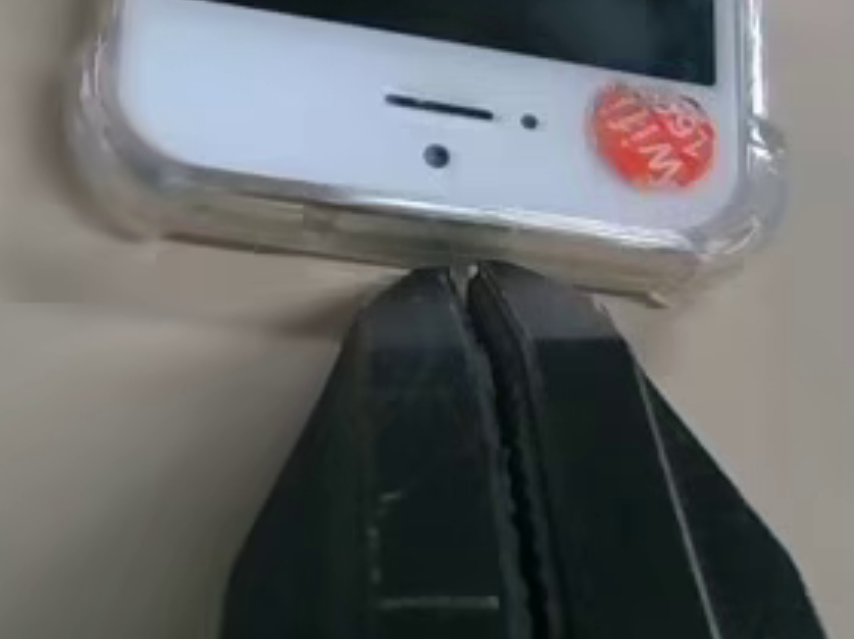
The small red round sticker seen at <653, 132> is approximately 1 centimeter in width.
